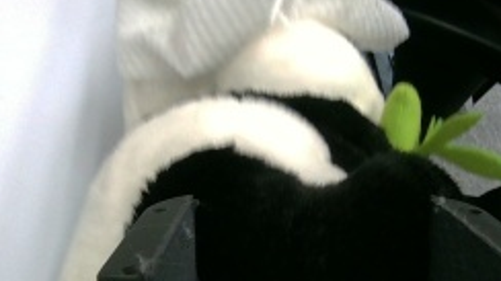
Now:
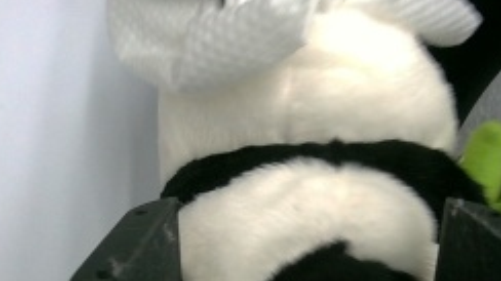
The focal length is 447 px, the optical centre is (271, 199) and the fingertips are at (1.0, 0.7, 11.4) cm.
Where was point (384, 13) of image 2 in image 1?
[339, 27]
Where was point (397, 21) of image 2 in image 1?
[346, 34]
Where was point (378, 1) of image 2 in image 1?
[334, 17]
